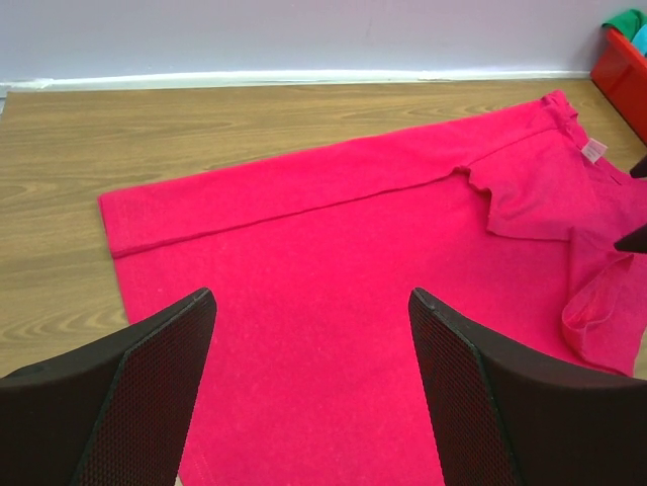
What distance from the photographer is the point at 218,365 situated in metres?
0.349

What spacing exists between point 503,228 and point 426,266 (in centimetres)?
11.7

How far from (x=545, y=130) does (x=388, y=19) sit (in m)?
0.273

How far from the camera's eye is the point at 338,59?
0.576 metres

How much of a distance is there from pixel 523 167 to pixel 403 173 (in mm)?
171

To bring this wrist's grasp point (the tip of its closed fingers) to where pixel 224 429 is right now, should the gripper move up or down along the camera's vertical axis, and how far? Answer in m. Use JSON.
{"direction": "down", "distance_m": 0.131}

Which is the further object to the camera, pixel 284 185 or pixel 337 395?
pixel 284 185

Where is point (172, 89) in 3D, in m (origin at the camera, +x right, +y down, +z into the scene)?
(-0.204, -0.210, 0.522)

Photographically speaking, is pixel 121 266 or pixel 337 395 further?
pixel 121 266

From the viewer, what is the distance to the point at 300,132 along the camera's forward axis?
0.511 m

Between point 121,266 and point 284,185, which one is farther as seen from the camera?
point 284,185

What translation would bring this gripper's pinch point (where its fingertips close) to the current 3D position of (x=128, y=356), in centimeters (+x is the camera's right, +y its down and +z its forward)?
(-3.8, 0.6, -6.2)

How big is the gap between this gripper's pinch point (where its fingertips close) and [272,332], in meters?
0.234

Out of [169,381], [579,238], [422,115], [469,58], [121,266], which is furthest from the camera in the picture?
[469,58]

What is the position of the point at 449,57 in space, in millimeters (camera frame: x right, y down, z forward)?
(192, -297, 613)

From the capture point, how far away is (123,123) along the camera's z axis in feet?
1.574

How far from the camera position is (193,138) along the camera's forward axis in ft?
1.581

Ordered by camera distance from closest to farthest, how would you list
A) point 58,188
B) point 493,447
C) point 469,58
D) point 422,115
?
point 493,447 < point 58,188 < point 422,115 < point 469,58

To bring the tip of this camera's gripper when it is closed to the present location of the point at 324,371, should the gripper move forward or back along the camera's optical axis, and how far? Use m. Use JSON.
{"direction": "forward", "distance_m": 0.210}

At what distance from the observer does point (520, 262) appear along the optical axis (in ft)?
1.472

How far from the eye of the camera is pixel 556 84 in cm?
65.0

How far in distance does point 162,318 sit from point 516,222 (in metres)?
0.457

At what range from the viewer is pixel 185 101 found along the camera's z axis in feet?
1.681

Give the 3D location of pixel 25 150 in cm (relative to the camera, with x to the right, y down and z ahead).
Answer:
(-33.8, -11.0, 44.0)

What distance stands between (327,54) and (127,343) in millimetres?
561

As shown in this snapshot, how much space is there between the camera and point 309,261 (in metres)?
0.414

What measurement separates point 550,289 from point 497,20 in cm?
40.5
